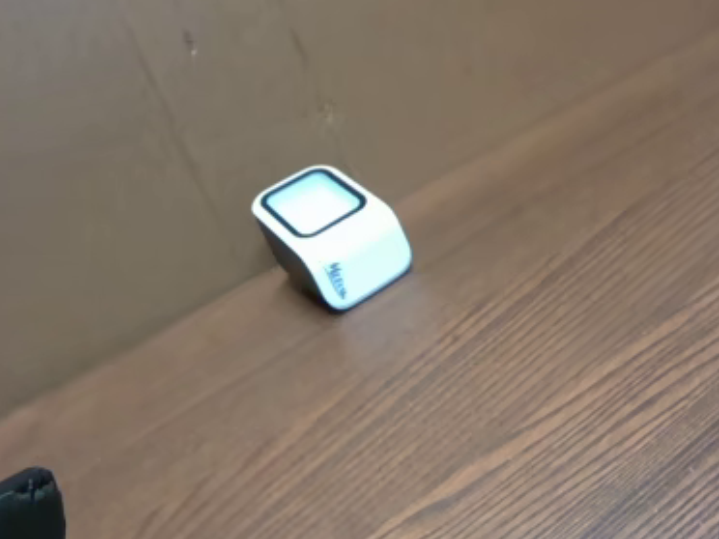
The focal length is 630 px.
(1) Which way, and how far, should the hand shift sideways to be centered on the scanner? Report lengths in centimetres. Digits only. Use signs: + is right.
Solution: -4.1
